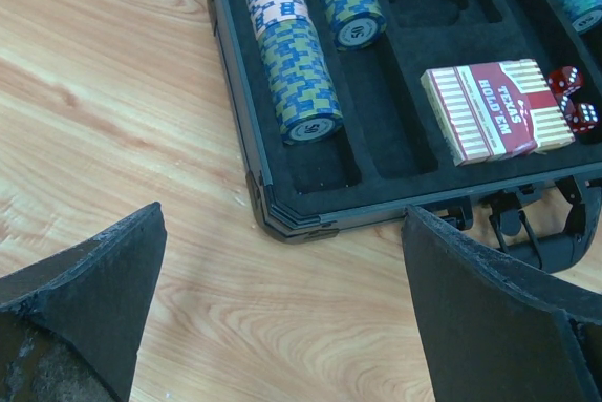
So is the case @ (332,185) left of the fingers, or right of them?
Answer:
Right.
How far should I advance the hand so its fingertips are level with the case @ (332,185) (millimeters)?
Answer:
85 mm.
